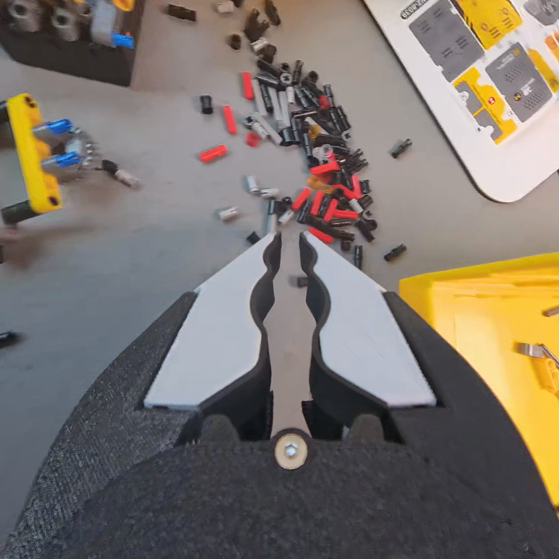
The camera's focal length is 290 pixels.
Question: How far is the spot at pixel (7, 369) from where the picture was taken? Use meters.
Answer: 0.149 m

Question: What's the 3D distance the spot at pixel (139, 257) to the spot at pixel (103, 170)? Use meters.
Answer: 0.051 m

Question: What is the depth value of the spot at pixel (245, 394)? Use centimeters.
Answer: 7.1 cm

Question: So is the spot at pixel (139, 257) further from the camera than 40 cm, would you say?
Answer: no

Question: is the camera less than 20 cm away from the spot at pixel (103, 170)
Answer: yes

